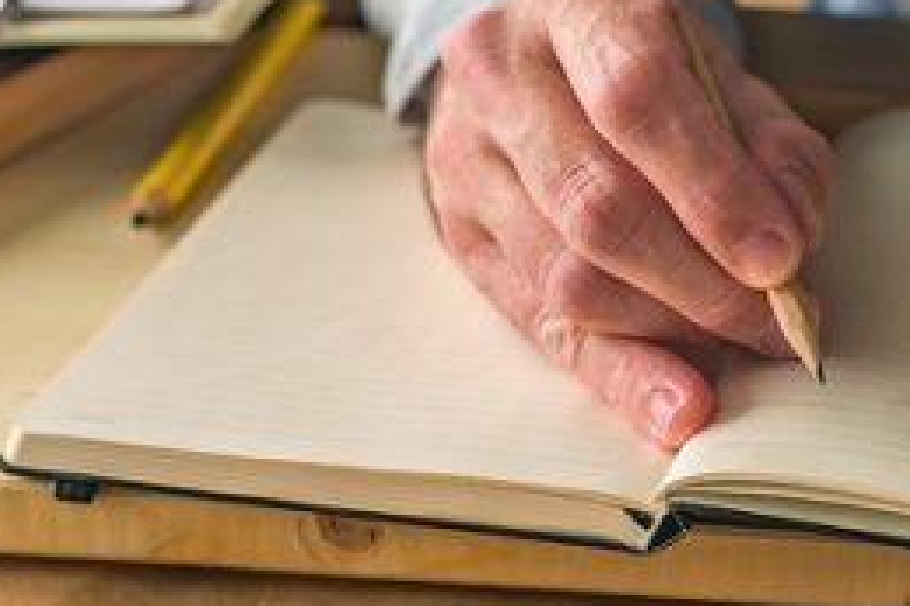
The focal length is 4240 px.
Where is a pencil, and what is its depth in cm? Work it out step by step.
Pixel: (789, 288)
Opposite edges: (684, 19), (820, 380)
Size in pixels = sqrt((820 - 684)^2 + (380 - 19)^2) = 386 px
Actual size: about 7.9 cm
Distance from the camera = focal length * actual size / size in pixels = 4240 * 7.9 / 386 = 86.8 cm
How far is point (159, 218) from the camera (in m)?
0.995
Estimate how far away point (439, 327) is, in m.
0.907
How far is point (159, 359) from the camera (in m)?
0.880
